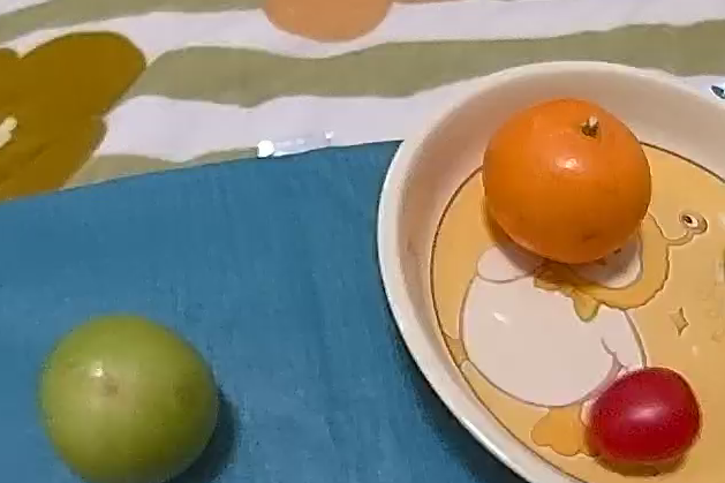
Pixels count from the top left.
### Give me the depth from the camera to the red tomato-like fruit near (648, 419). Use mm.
The camera sees the red tomato-like fruit near (648, 419) at a depth of 191 millimetres.

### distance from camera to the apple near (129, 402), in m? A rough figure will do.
The apple near (129, 402) has a depth from the camera of 0.18 metres.

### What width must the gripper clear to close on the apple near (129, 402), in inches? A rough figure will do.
Edge to edge, the apple near (129, 402) spans 2 inches.

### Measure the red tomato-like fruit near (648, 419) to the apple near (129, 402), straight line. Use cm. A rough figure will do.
In the real scene, the red tomato-like fruit near (648, 419) and the apple near (129, 402) are separated by 15 centimetres, point to point.

